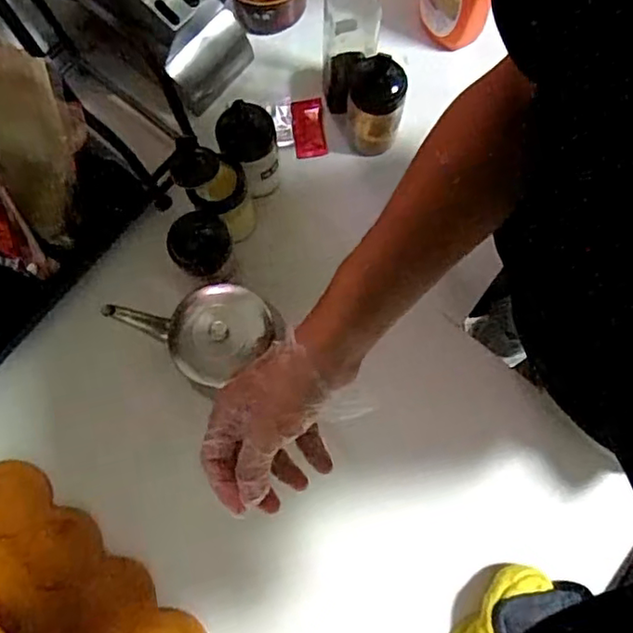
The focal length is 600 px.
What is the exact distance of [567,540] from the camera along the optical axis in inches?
26.08

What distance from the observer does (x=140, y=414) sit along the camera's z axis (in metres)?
0.68

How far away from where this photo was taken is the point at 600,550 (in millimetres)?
659

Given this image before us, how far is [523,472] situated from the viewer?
2.224 ft

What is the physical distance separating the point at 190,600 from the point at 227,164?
1.482 ft

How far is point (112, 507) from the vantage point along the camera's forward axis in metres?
0.67

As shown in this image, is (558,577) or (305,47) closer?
(558,577)

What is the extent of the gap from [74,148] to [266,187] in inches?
8.79

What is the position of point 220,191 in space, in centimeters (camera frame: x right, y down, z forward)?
(-9.8, -12.9, 60.5)

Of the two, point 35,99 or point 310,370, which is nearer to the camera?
point 310,370

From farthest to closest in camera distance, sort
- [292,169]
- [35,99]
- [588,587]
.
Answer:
[292,169], [588,587], [35,99]

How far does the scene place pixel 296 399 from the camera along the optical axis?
15.31 inches

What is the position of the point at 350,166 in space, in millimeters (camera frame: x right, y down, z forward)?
(43, -189, 747)

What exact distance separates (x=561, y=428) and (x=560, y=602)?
6.82 inches

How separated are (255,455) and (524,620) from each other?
1.259 feet

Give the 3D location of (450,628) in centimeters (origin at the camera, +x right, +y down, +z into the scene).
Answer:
(13.3, 31.1, 63.7)

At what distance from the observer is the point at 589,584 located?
646mm

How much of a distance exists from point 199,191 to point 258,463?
0.31 metres

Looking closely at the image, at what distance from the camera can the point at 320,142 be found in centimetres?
74.5

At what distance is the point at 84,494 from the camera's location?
0.66 metres

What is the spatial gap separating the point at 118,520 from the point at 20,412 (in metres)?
0.16

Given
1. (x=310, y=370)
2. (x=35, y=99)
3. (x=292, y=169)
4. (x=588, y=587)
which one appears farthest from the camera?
(x=292, y=169)
